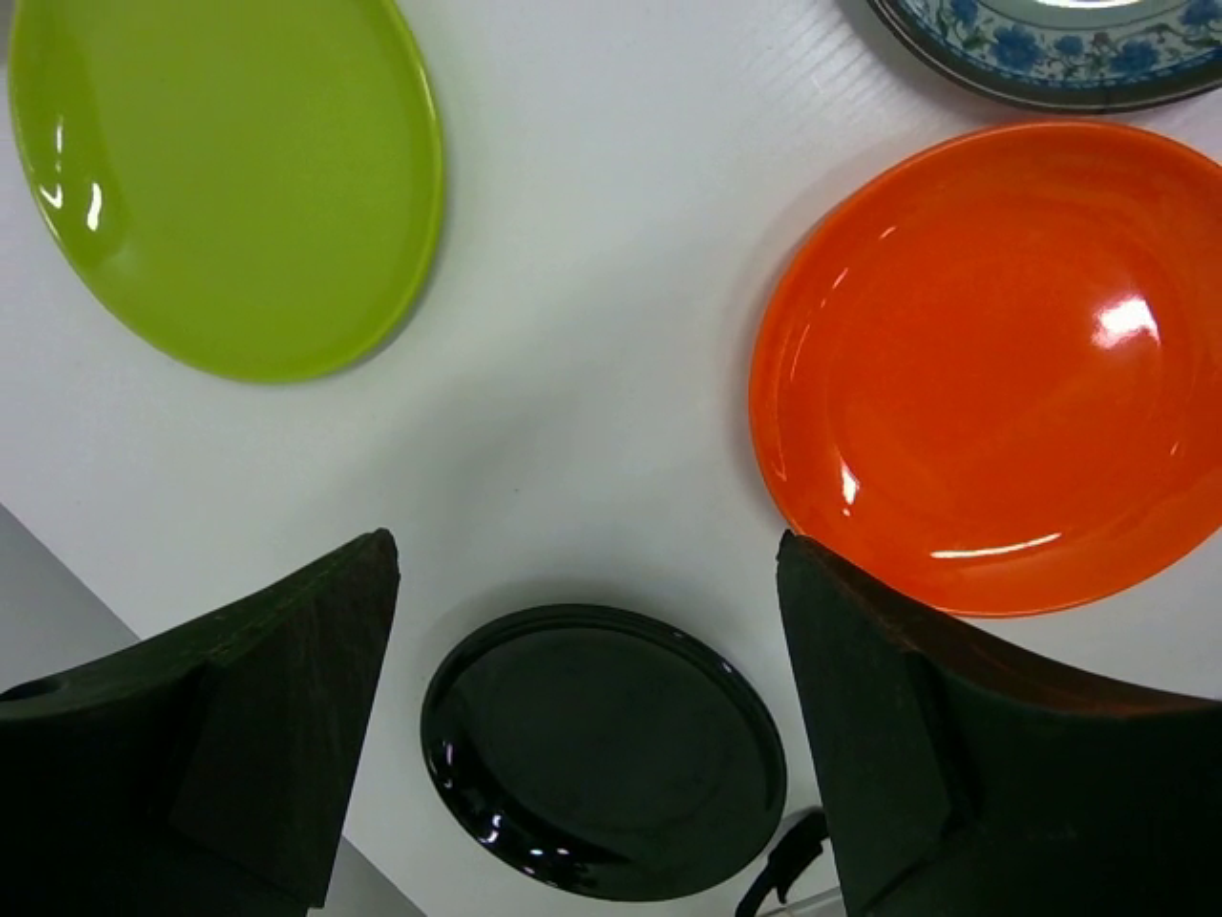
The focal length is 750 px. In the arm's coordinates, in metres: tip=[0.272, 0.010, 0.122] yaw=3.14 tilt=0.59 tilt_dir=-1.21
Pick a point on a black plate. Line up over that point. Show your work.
Black plate: pixel (602, 755)
Spot straight below the gripper: (674, 407)
Offset right in the picture ≈ -0.028 m
Offset up in the picture ≈ -0.152 m
Picture right, in the arm's axes = (cos(yaw), sin(yaw)) = (cos(3.14), sin(3.14)) = (-1.000, 0.002)
Picture up, in the arm's axes = (-sin(yaw), cos(yaw)) = (-0.002, -1.000)
Move = offset right · picture right + offset up · picture up = -0.028 · (-1.000, 0.002) + (-0.152) · (-0.002, -1.000) = (0.028, 0.152) m
Goal = tip + move = (0.272, 0.010) + (0.028, 0.152) = (0.300, 0.162) m
Length of the move = √(0.028² + 0.152²) = 0.155 m
Lined up before moving (within 0.02 m)? 0.155 ≥ 0.02, so no
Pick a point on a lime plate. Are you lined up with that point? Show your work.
Lime plate: pixel (220, 172)
Spot straight below the gripper: (674, 407)
Offset right in the picture ≈ -0.154 m
Offset up in the picture ≈ 0.078 m
Picture right, in the arm's axes = (cos(yaw), sin(yaw)) = (cos(3.14), sin(3.14)) = (-1.000, 0.002)
Picture up, in the arm's axes = (-sin(yaw), cos(yaw)) = (-0.002, -1.000)
Move = offset right · picture right + offset up · picture up = -0.154 · (-1.000, 0.002) + 0.078 · (-0.002, -1.000) = (0.154, -0.078) m
Goal = tip + move = (0.272, 0.010) + (0.154, -0.078) = (0.426, -0.068) m
Length of the move = √(0.154² + (-0.078)²) = 0.173 m
Lined up (within 0.02 m)? 0.173 ≥ 0.02, so no
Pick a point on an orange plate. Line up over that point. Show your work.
Orange plate: pixel (993, 365)
Spot straight below the gripper: (674, 407)
Offset right in the picture ≈ 0.099 m
Offset up in the picture ≈ 0.018 m
Picture right, in the arm's axes = (cos(yaw), sin(yaw)) = (cos(3.14), sin(3.14)) = (-1.000, 0.002)
Picture up, in the arm's axes = (-sin(yaw), cos(yaw)) = (-0.002, -1.000)
Move = offset right · picture right + offset up · picture up = 0.099 · (-1.000, 0.002) + 0.018 · (-0.002, -1.000) = (-0.099, -0.018) m
Goal = tip + move = (0.272, 0.010) + (-0.099, -0.018) = (0.173, -0.008) m
Length of the move = √((-0.099)² + (-0.018)²) = 0.101 m
Lined up before moving (within 0.02 m)? 0.101 ≥ 0.02, so no
